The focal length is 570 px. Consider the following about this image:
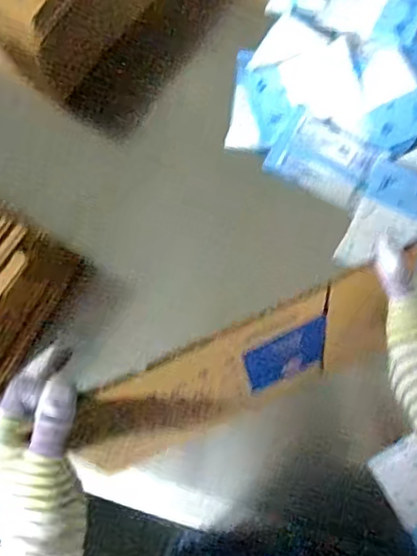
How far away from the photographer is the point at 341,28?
735mm

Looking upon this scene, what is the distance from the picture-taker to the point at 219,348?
0.44 metres

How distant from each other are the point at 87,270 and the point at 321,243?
303mm

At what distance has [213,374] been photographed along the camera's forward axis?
0.48 metres

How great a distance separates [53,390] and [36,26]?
43.4 cm

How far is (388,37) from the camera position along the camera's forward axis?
27.31 inches

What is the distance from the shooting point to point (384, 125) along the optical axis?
67.6cm

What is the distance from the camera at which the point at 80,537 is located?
42.5 cm

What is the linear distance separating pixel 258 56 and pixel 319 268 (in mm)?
296

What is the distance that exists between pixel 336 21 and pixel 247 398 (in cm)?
51.5

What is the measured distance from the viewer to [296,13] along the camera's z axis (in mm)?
753

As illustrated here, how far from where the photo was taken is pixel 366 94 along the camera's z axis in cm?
67.7

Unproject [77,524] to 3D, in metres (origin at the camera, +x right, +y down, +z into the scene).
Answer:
(-0.085, 0.169, 0.419)

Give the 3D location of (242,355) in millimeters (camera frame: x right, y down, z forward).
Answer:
(31, 63, 472)

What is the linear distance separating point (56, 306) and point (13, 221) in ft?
0.62

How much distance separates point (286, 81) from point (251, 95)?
5.7cm

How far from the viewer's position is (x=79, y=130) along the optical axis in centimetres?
88.9

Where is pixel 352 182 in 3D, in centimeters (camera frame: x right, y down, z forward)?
(18.1, -12.0, 68.0)
